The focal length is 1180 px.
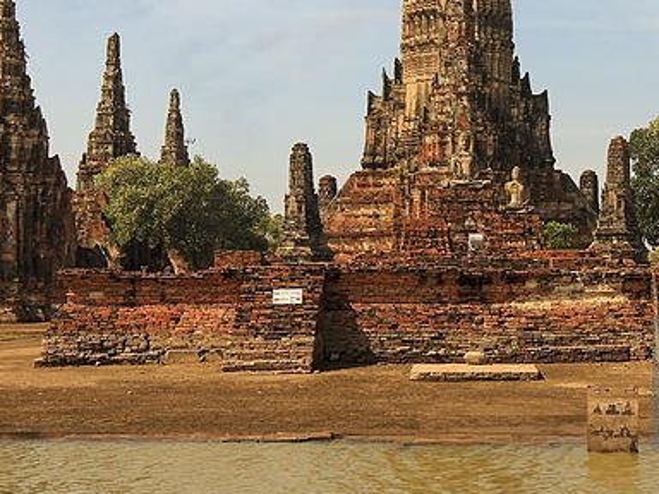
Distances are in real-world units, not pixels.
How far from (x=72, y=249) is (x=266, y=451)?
1501 inches

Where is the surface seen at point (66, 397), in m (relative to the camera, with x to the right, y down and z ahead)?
(-3.05, 1.75, 14.51)

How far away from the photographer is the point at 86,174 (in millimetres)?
64472

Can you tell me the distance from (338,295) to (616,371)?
181 inches

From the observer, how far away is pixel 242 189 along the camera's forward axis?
63.0m

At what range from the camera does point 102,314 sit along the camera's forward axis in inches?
775

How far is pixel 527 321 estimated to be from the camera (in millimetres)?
17855

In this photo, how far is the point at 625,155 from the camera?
64.3 ft

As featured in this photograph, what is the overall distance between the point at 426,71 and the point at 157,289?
32073 mm

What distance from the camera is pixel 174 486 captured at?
8.65m

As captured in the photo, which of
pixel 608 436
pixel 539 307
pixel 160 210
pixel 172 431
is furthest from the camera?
pixel 160 210

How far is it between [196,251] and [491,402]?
44.6m

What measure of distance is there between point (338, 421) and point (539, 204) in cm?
3536

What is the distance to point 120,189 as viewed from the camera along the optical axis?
55.6 metres

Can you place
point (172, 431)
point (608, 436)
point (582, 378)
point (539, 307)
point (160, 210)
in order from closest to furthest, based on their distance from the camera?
point (608, 436) < point (172, 431) < point (582, 378) < point (539, 307) < point (160, 210)

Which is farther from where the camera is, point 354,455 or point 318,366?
point 318,366

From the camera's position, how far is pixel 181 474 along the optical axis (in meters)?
9.11

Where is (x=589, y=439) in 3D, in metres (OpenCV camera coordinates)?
(2.10, 1.56, 9.45)

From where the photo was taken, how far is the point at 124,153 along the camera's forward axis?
2560 inches

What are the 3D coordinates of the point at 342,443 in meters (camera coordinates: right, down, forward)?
(0.13, 1.69, 10.32)

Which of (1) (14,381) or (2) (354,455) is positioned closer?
(2) (354,455)

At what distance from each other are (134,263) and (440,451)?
44897 mm
